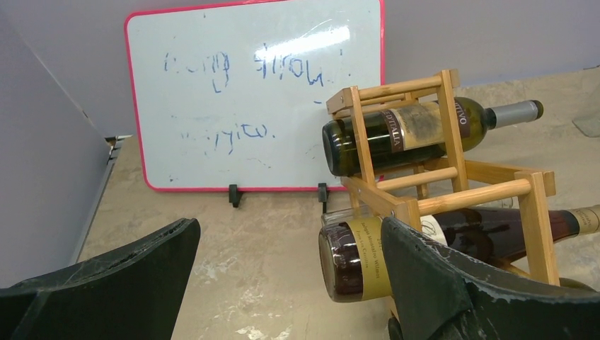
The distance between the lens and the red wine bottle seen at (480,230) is 11.6 inches.
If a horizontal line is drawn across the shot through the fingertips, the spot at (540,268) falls below it.
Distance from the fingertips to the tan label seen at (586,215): 13.3 inches.
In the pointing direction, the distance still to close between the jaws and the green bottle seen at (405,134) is 7.7 inches.
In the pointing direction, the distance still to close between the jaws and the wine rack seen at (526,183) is 2.8 inches.
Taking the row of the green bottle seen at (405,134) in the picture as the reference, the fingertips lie below it.
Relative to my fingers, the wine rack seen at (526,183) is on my right.
